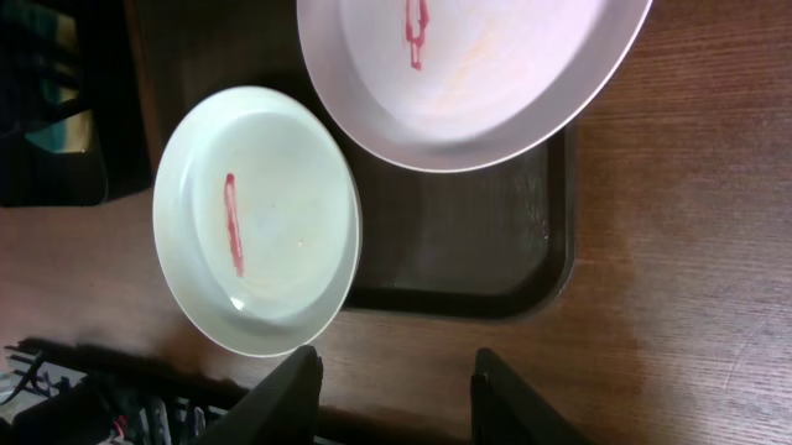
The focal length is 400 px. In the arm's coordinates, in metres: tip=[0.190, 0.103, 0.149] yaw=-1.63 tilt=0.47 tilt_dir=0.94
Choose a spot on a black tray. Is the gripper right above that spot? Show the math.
Black tray: at (468, 257)
Spot straight below the gripper: (500, 235)
Offset right in the image ≈ -0.019 m
Offset up in the image ≈ -0.016 m
Image right, in the arm's axes = (cos(yaw), sin(yaw)) = (cos(-1.63), sin(-1.63)) = (-0.059, -0.998)
Image up, in the arm's axes = (-sin(yaw), cos(yaw)) = (0.998, -0.059)
Move = offset right × image right + offset up × image up = -0.019 × (-0.059, -0.998) + (-0.016) × (0.998, -0.059) = (-0.015, 0.020) m
New position = tip + move = (0.190, 0.103) + (-0.015, 0.020) = (0.175, 0.123) m
Length of the move = √((-0.015)² + 0.020²) = 0.025 m
Lined up (within 0.02 m)? 0.025 ≥ 0.02, so no
